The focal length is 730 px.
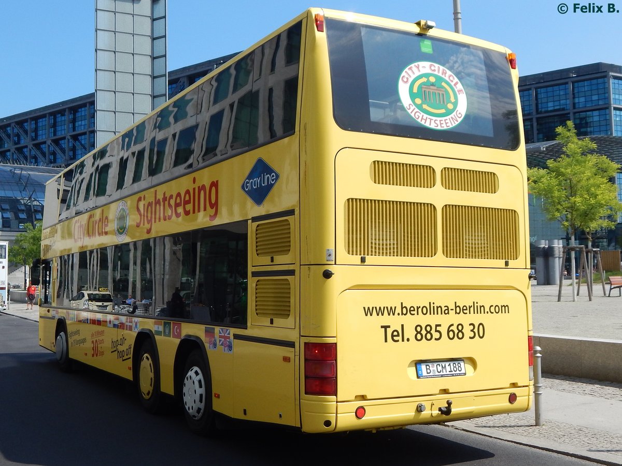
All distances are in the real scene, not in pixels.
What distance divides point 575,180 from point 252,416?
1324 inches

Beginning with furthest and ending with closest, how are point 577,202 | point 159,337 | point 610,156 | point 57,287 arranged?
point 610,156 → point 577,202 → point 57,287 → point 159,337

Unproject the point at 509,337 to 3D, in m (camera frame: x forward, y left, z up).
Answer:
(7.02, -1.91, -1.01)

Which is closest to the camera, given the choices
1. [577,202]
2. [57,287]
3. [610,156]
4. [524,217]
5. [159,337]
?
[524,217]

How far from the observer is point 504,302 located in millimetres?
7047

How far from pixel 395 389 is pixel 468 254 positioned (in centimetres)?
149

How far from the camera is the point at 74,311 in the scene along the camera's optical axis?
534 inches

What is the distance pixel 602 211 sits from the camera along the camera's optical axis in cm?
3775

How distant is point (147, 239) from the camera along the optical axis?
991 centimetres

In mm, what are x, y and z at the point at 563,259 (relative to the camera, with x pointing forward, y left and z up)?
(26609, -9205, -955)

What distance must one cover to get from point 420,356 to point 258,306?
61.6 inches

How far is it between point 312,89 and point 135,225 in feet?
16.5

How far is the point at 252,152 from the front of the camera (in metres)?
7.18

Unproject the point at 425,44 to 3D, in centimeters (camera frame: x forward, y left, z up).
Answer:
(696, -110, 180)

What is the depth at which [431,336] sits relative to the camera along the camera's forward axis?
21.5 feet

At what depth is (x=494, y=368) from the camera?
6855 millimetres

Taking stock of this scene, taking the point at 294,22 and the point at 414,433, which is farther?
the point at 414,433

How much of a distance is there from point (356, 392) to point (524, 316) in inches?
82.5

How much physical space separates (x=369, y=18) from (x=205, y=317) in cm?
362

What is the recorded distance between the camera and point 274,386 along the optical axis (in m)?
6.49

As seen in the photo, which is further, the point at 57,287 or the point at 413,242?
the point at 57,287

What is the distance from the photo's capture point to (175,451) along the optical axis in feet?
24.4

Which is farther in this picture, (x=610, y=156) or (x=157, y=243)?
(x=610, y=156)
